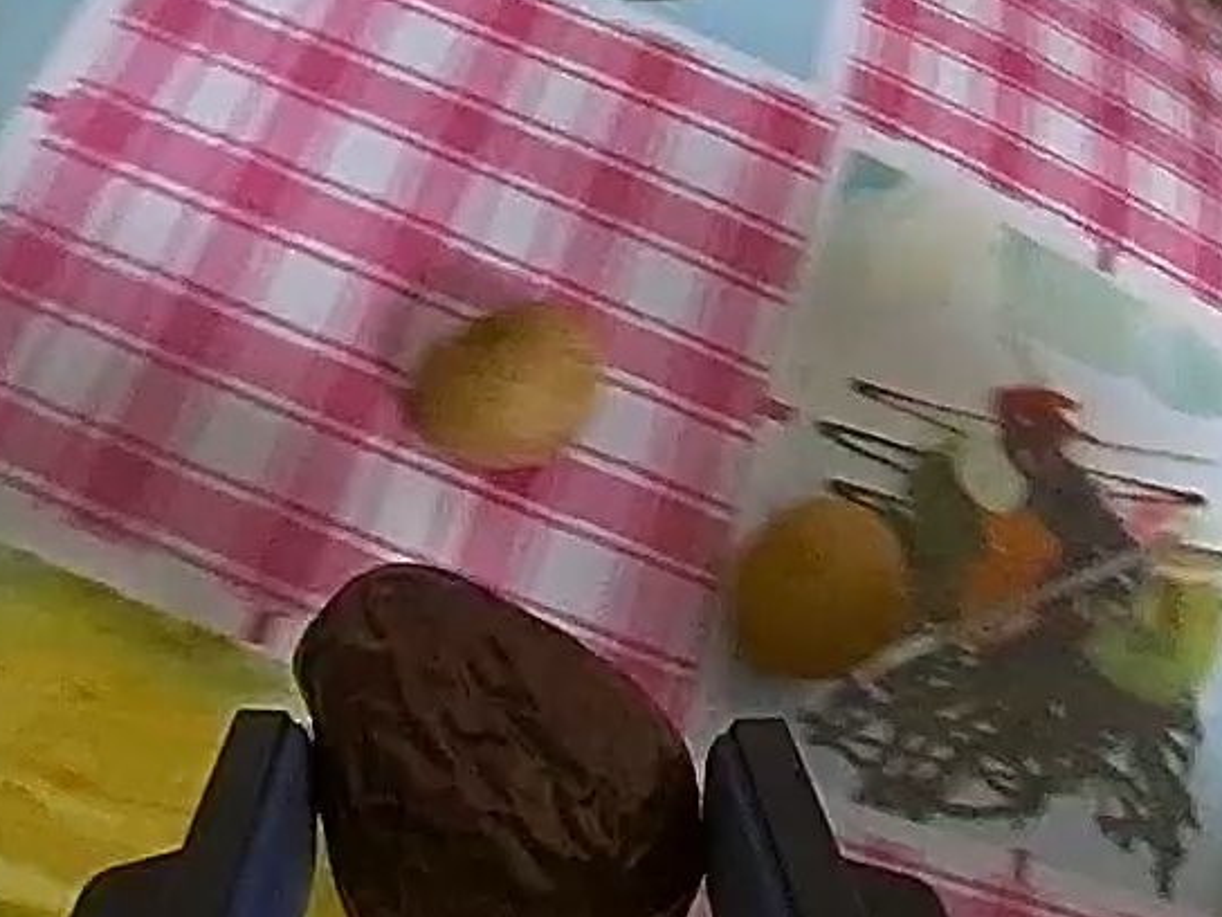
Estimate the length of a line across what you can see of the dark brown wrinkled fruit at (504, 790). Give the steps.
True size ≈ 2.9 cm
Edges: (325, 824), (689, 755)
Size in the image = √((689 − 325)² + (824 − 755)²) = 370 px
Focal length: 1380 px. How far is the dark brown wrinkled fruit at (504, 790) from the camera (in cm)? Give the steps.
Depth = focal length × true size / size in the image = 1380 × 2.9 / 370 = 10.8 cm
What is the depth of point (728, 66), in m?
0.245
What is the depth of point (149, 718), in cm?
17.4
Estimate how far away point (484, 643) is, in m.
0.111
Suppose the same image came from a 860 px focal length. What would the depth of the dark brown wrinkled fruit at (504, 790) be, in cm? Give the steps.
Depth = focal length × true size / size in the image = 860 × 2.9 / 370 = 6.7 cm
